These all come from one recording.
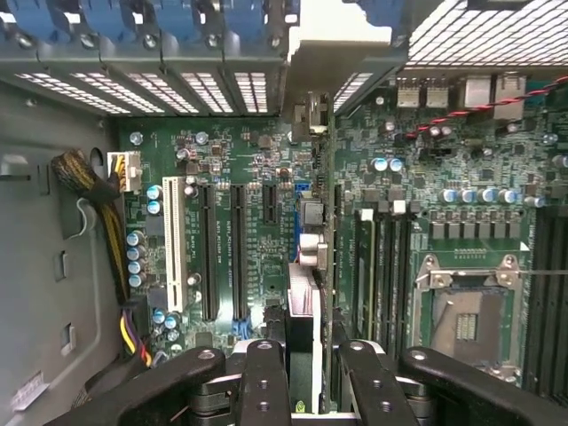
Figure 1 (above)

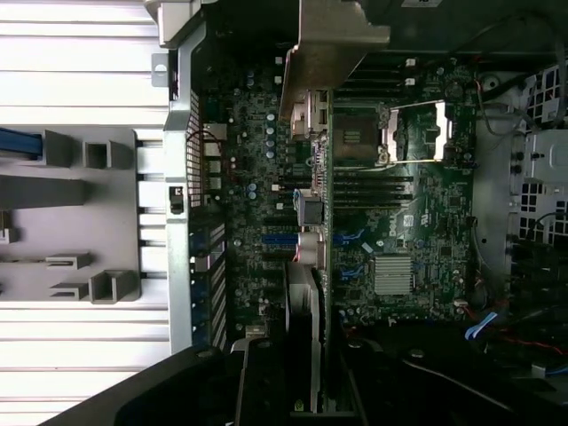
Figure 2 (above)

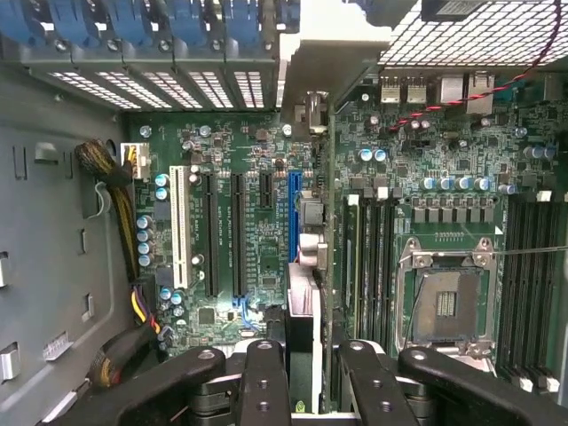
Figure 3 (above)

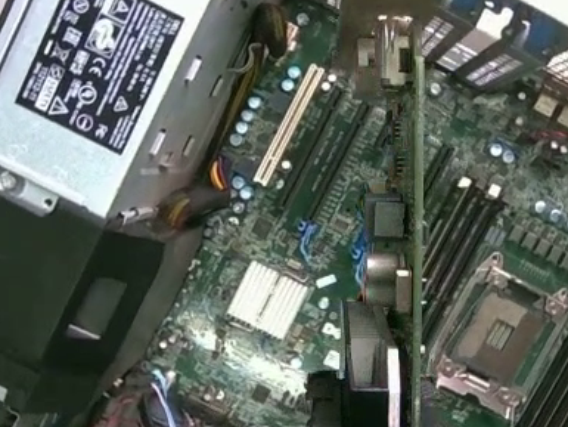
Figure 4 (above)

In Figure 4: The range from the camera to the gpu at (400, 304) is 13 centimeters.
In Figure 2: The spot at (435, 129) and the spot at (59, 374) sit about 54 centimeters from each other.
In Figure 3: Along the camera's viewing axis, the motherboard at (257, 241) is 26 centimeters out.
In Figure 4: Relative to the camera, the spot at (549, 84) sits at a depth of 36 centimeters.
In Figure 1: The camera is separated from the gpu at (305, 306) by 12 centimeters.
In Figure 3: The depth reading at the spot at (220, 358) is 10 centimeters.
